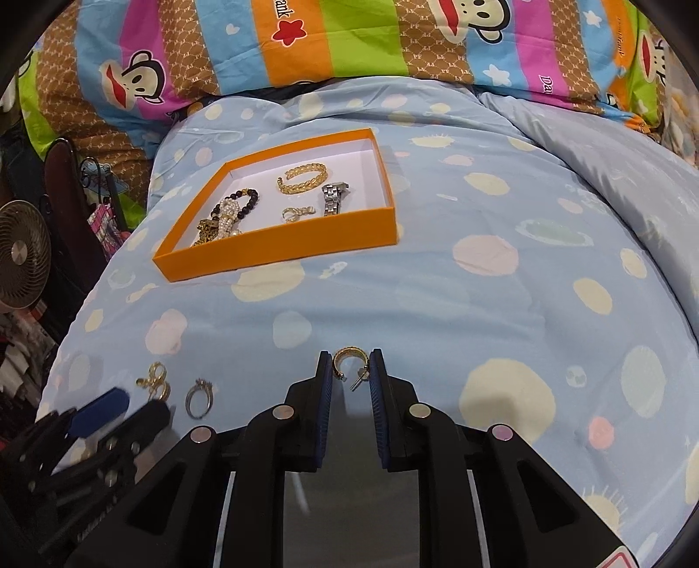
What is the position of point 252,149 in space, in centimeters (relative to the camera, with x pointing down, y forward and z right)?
(-24.7, 39.3, -16.9)

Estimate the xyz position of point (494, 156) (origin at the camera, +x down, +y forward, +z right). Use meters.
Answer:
(-0.170, 0.268, 0.177)

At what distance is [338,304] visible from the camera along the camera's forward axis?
157mm

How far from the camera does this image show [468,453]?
0.207ft

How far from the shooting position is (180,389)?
0.449ft

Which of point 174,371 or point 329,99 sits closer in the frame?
point 174,371

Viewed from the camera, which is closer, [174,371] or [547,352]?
[547,352]

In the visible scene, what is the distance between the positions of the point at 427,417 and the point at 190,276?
0.211 m

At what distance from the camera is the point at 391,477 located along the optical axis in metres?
0.094

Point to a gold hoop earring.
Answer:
(347, 365)

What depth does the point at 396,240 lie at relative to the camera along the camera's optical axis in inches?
7.16

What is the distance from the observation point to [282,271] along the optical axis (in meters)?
0.184

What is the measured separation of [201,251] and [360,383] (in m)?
0.153

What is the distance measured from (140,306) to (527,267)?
0.316m

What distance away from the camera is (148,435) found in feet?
0.323

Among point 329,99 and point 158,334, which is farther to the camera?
point 329,99

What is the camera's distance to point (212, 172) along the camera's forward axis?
380 millimetres

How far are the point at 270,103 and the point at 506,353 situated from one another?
0.590 meters
